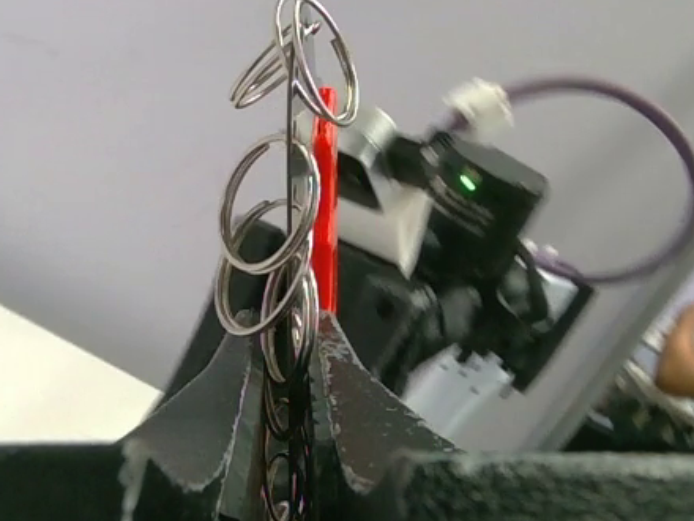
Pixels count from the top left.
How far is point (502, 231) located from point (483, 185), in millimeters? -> Approx. 30 millimeters
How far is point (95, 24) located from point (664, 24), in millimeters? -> Approx. 607 millimeters
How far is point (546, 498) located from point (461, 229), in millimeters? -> Approx. 316 millimeters
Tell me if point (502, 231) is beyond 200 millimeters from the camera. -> Yes
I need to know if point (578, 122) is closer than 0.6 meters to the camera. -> No
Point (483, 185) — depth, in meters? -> Approx. 0.334 meters
